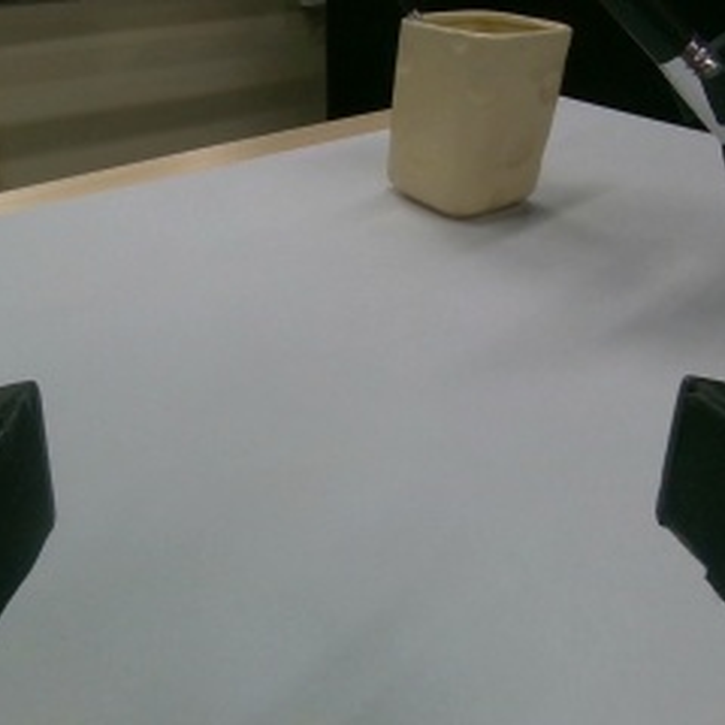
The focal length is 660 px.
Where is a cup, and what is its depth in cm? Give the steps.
Location: (475, 110)
Opposite edges: (393, 103), (552, 123)
Apparent size = sqrt((552 - 393)^2 + (123 - 103)^2) = 160 px
Actual size: about 9.8 cm
Distance = focal length * actual size / apparent size = 660 * 9.8 / 160 = 40.4 cm
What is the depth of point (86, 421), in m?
0.257
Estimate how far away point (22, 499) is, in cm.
8.4
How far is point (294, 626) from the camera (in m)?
0.188
